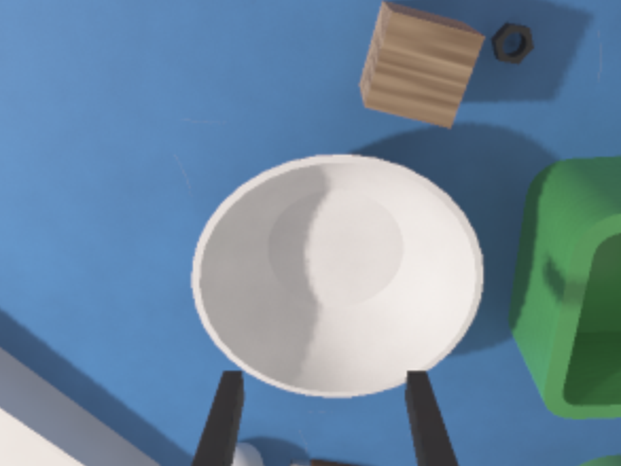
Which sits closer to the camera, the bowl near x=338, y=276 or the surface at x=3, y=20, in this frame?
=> surface at x=3, y=20
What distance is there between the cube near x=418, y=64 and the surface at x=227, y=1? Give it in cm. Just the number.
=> 7.5
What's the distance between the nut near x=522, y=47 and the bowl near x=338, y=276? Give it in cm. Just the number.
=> 12.2
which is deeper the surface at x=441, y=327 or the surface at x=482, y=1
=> surface at x=441, y=327
